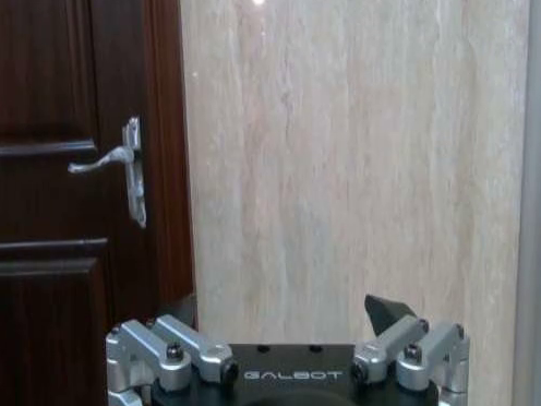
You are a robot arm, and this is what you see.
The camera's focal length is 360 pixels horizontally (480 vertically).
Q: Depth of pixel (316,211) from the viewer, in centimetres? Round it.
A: Seen from the camera, pixel (316,211) lies at a depth of 54 centimeters.
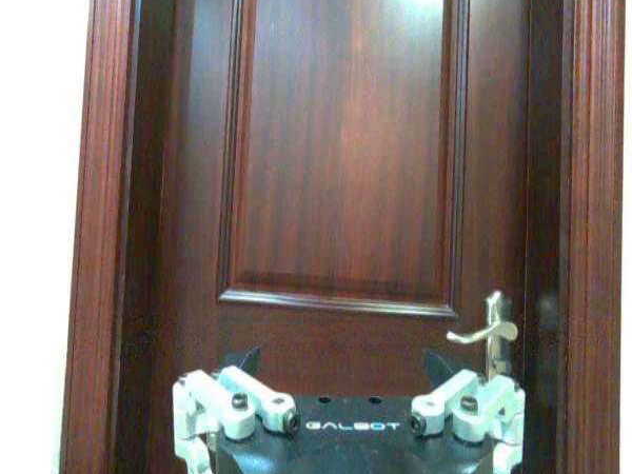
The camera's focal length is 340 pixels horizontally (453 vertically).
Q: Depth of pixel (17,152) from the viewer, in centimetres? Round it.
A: Seen from the camera, pixel (17,152) lies at a depth of 57 centimeters.
